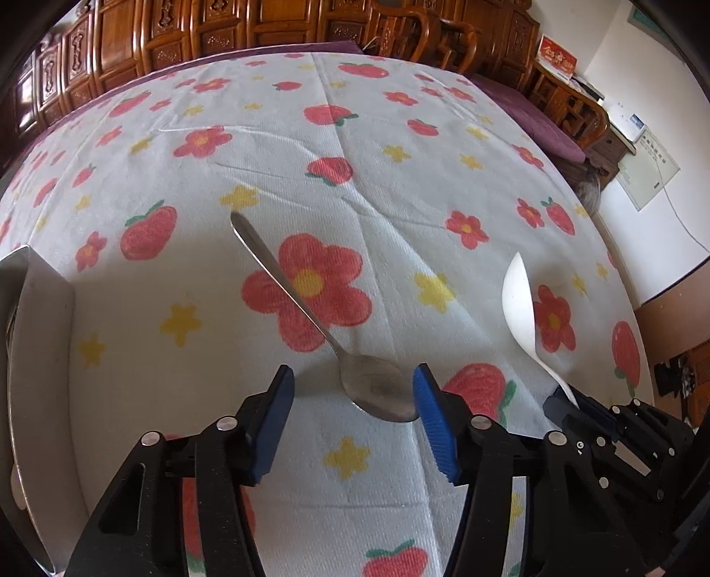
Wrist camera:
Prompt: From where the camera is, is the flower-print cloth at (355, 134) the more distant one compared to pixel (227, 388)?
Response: yes

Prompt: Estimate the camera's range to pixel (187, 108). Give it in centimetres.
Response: It's roughly 21.5cm from the lens.

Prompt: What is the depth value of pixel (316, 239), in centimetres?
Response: 16.1cm from the camera.

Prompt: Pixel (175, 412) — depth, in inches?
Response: That's 4.3in.

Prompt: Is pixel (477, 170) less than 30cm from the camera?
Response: yes

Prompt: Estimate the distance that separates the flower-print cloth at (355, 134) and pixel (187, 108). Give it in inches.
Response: I'd say 8.3in.

